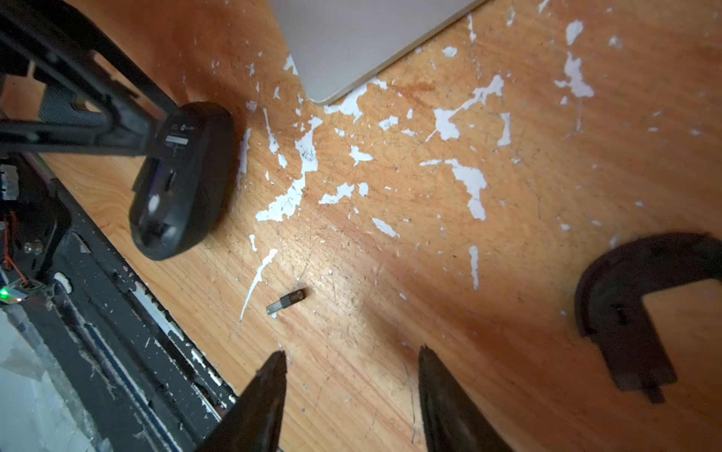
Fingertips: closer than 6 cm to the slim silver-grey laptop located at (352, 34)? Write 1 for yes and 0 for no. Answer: 0
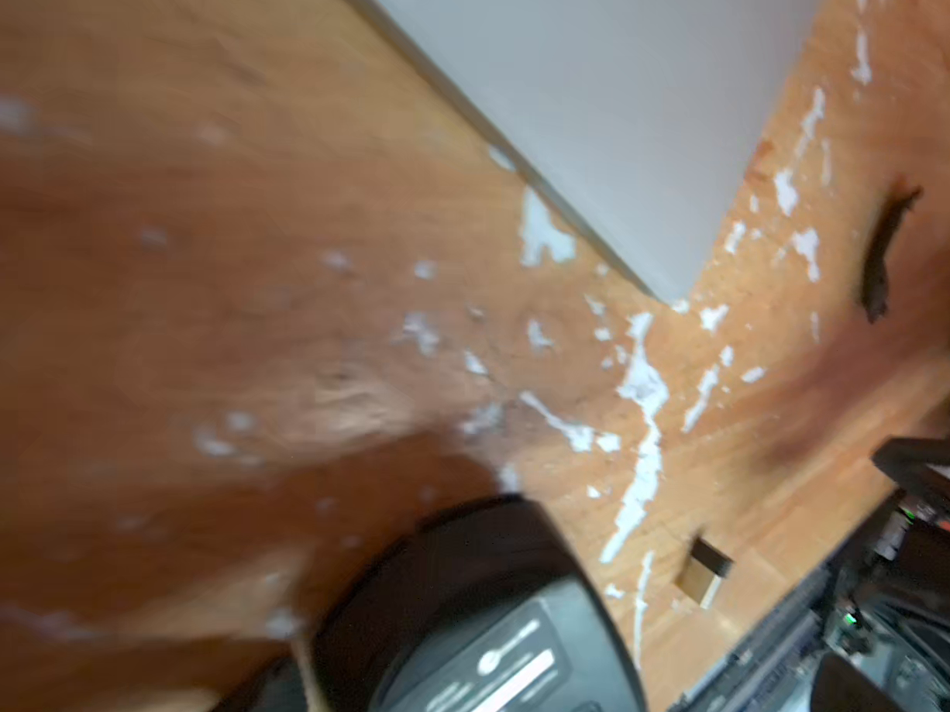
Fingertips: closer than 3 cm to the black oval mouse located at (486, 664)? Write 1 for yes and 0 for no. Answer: 1
